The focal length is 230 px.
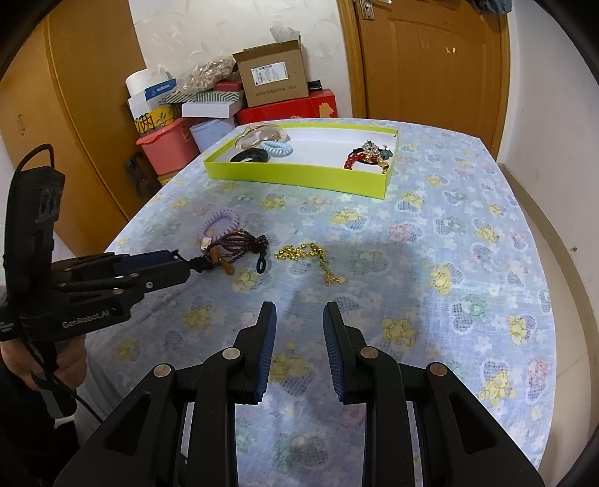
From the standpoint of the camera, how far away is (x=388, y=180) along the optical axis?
251 millimetres

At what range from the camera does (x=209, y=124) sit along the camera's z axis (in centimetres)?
73.1

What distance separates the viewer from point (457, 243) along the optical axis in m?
0.185

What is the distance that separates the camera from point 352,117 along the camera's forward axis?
92.8cm

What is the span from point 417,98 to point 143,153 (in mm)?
1250

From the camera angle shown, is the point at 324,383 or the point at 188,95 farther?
the point at 188,95

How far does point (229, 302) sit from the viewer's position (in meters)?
0.189

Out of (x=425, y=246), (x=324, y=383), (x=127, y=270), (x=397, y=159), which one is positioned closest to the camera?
(x=324, y=383)

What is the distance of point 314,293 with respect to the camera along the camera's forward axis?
18.2 centimetres

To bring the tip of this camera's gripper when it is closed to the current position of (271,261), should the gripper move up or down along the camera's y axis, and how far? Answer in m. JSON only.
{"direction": "up", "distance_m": 0.028}

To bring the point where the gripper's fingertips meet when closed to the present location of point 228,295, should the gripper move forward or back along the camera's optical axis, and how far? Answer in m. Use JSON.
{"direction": "forward", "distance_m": 0.064}

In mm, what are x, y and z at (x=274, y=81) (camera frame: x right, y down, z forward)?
(-87, -645, 697)

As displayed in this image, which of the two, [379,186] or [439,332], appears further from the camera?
[379,186]

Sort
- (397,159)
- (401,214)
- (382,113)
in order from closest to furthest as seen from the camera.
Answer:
(401,214) < (397,159) < (382,113)

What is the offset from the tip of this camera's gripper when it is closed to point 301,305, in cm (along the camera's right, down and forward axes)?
(0.2, 0.6, 4.7)

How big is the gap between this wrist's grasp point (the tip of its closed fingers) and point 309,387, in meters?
0.054

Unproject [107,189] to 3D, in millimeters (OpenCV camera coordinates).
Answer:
(-728, -236, 633)

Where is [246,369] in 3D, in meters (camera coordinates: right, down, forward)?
(-0.018, 0.042, 0.074)

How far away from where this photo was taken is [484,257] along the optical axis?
0.551ft

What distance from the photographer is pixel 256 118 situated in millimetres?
800

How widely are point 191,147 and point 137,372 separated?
95.0 centimetres

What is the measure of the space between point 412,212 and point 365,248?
73 mm

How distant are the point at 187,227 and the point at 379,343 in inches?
10.01

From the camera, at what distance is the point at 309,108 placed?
776 millimetres

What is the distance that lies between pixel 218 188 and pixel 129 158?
0.763m

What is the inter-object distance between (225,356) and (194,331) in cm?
12.0

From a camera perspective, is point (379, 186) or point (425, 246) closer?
point (425, 246)
